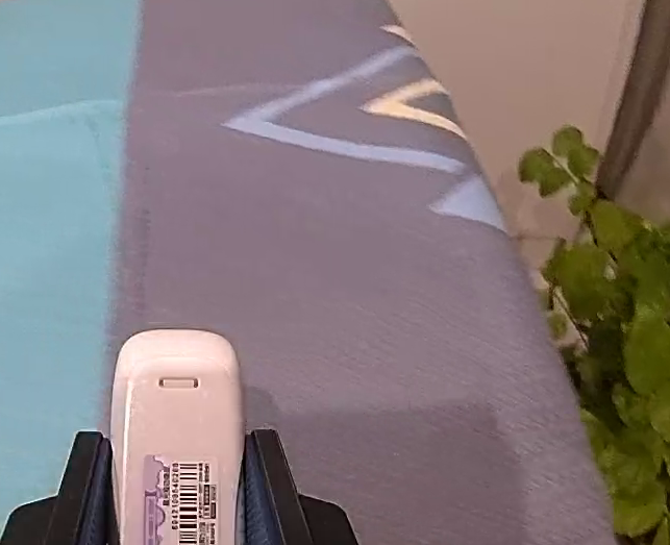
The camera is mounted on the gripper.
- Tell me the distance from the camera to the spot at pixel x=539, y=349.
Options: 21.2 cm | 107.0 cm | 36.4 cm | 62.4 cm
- 21.2 cm
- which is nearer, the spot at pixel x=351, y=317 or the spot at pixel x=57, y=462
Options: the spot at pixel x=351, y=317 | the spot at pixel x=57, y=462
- the spot at pixel x=57, y=462
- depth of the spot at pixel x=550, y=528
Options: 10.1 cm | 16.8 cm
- 16.8 cm
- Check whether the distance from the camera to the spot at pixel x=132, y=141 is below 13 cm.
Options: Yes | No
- No
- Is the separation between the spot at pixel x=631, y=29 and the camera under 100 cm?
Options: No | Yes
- Yes
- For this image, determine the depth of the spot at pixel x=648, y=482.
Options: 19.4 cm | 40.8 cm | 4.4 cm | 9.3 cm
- 40.8 cm
